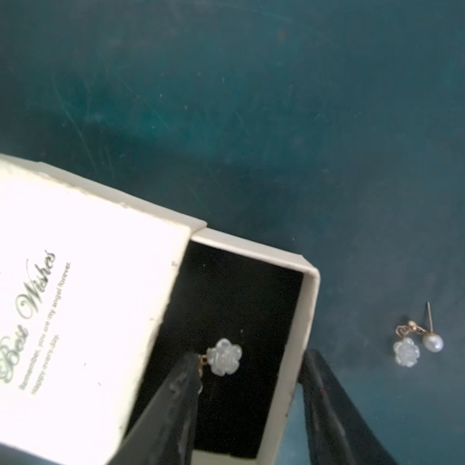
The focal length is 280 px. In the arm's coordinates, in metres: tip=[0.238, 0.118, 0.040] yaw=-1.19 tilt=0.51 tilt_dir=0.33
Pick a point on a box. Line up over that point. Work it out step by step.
Box: pixel (36, 358)
Where the gripper would land: (239, 349)
Error right in the picture ~ -0.064 m
Error up in the picture ~ 0.007 m (measured in the arm's xy plane; from this camera angle, the point appears below the landing spot)
Picture right, in the arm's axes = (cos(yaw), sin(yaw)) = (cos(-1.19), sin(-1.19)) = (0.372, -0.928)
Picture up, in the arm's axes = (-sin(yaw), cos(yaw)) = (0.928, 0.372)
Move = error right * picture right + error up * picture up = -0.064 * (0.372, -0.928) + 0.007 * (0.928, 0.372) = (-0.017, 0.062) m
Target = tip + move = (0.238, 0.118) + (-0.017, 0.062) = (0.221, 0.180) m
Distance to move = sqrt((-0.017)**2 + 0.062**2) = 0.064 m
Lined up before moving (within 0.02 m)? 0.064 >= 0.02, so no
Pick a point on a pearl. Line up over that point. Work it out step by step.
Pearl: pixel (433, 342)
Where the gripper would land: (239, 349)
Error right in the picture ~ 0.089 m
Error up in the picture ~ -0.003 m
Picture right, in the arm's axes = (cos(yaw), sin(yaw)) = (cos(-1.19), sin(-1.19)) = (0.372, -0.928)
Picture up, in the arm's axes = (-sin(yaw), cos(yaw)) = (0.928, 0.372)
Move = error right * picture right + error up * picture up = 0.089 * (0.372, -0.928) + (-0.003) * (0.928, 0.372) = (0.030, -0.084) m
Target = tip + move = (0.238, 0.118) + (0.030, -0.084) = (0.268, 0.034) m
Distance to move = sqrt(0.030**2 + (-0.084)**2) = 0.089 m
Lined up before moving (within 0.02 m)? 0.089 >= 0.02, so no
